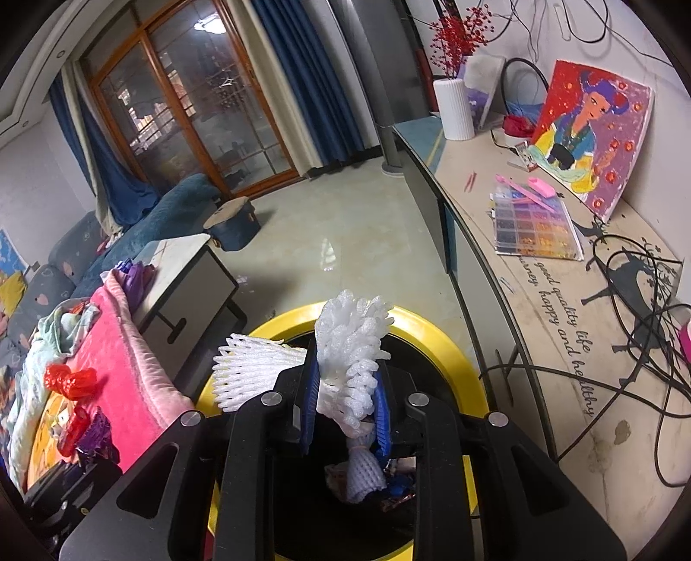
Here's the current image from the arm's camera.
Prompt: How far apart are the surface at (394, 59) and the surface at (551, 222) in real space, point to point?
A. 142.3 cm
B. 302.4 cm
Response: A

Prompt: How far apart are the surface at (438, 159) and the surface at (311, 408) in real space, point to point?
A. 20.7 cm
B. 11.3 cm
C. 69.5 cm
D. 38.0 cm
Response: C

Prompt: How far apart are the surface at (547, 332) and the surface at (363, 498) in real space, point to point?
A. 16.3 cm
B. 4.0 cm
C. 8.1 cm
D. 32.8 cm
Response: D

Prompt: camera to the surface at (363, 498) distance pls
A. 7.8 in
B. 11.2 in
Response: B

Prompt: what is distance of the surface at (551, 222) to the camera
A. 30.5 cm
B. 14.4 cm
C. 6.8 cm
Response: A

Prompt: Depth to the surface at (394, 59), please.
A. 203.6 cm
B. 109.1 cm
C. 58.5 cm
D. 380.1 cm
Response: B

